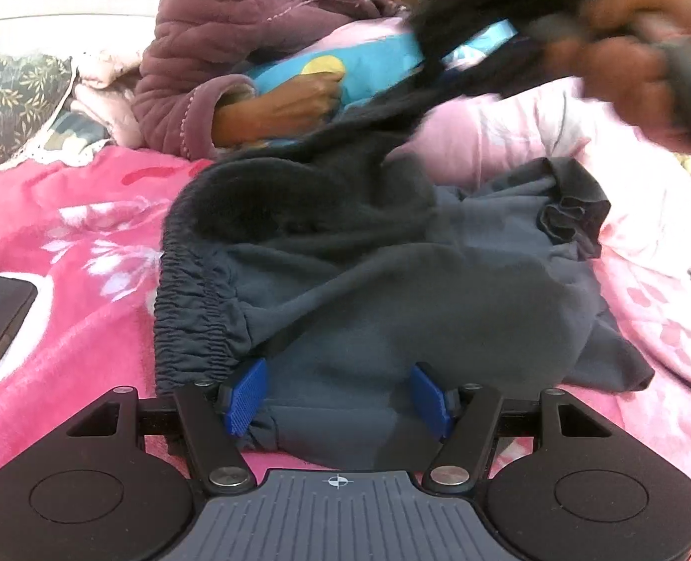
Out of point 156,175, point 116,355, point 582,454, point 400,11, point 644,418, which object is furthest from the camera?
point 400,11

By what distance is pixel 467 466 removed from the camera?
2.54 inches

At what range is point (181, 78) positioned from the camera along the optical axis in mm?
398

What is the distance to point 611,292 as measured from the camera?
1.092 feet

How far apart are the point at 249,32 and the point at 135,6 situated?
1.607 feet

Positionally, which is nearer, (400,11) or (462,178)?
(462,178)

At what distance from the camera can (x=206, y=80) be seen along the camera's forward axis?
0.413 m

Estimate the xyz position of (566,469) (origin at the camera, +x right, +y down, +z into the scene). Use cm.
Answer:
(4.4, 3.7, 5.8)

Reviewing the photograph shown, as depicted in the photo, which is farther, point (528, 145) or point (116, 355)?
point (528, 145)

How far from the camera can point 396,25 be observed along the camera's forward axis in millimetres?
445

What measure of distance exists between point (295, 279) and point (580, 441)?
13.1 cm

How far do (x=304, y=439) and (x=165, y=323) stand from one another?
6.9 cm

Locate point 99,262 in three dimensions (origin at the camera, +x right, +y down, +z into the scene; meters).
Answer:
(-0.142, -0.010, 0.183)

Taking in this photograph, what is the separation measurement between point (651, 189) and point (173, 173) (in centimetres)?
58.8

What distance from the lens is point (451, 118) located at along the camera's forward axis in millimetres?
350

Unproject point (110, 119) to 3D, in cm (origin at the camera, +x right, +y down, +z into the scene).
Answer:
(-30.5, -21.1, 38.4)

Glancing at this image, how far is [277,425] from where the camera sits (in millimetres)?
128

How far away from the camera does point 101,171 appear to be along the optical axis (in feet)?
1.050

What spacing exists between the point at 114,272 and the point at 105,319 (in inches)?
1.54

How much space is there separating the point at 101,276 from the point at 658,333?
46.3 centimetres

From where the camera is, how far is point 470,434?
0.247ft

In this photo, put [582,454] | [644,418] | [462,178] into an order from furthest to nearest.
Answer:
[462,178], [644,418], [582,454]
